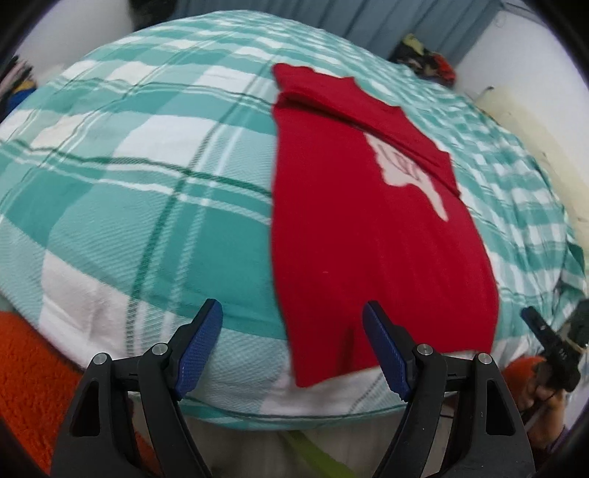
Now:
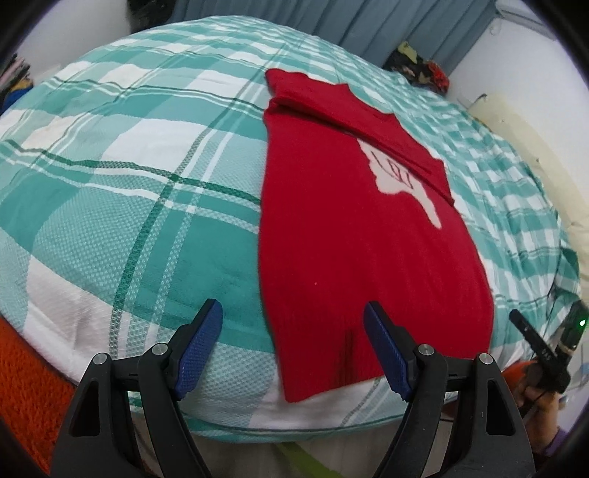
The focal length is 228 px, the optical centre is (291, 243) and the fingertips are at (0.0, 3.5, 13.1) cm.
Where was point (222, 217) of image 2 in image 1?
[235, 209]
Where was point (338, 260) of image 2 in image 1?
[347, 251]
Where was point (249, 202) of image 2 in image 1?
[261, 195]
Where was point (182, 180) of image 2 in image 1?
[195, 175]
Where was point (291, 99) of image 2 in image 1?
[299, 93]
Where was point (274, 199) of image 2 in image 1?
[285, 192]
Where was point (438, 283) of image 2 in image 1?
[444, 274]
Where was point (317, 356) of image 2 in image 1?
[327, 343]
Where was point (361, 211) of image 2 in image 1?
[369, 203]
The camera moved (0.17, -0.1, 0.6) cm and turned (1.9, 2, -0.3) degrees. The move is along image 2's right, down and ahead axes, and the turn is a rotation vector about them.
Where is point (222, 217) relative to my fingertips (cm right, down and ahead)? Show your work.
Match in image 1: (235, 209)
Lens distortion: small
With the camera's turn undone = (235, 209) rotated by (-1.9, -2, 0.3) degrees = (227, 216)
Disparity in x = 227 − 222 = 5 px, too small to triangulate
Depth ≈ 13.6 cm
Right of the camera ≈ -4.3 cm
Down from the camera ≈ -1.6 cm
Offset = (right, down, depth) − fingertips = (-4.3, -1.6, 13.6) − (0.0, 3.5, 13.1) = (-4.3, -5.1, 0.5) cm
Is that point where the fingertips would close? no
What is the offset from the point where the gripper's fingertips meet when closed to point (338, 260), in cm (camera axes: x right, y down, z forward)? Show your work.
Match in image 1: (347, 251)
Lens distortion: small
With the camera's turn undone = (347, 251) rotated by (-1.9, -2, 0.3) degrees = (339, 259)
Disparity in x = 339 − 338 = 1 px, too small to triangulate
Depth ≈ 14.9 cm
Right of the camera = (x − centre x) × depth / focal length = (338 − 291) × 14.9 / 228 = 3.1 cm
Down from the camera = (y − centre y) × depth / focal length = (260 − 243) × 14.9 / 228 = 1.1 cm
Offset = (right, down, depth) − fingertips = (3.1, 1.1, 14.9) − (0.0, 3.5, 13.1) = (3.1, -2.4, 1.8) cm
Is that point where the fingertips would close? no
